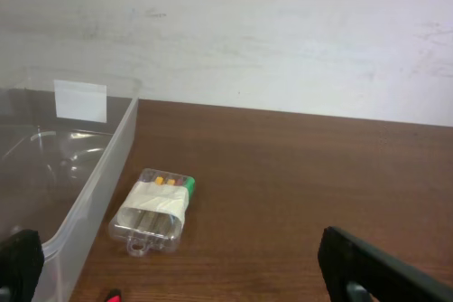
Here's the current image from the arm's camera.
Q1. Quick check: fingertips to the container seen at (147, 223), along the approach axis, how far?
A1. About 176mm

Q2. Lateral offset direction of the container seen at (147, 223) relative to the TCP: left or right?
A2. Left

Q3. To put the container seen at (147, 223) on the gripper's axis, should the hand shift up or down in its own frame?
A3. Down

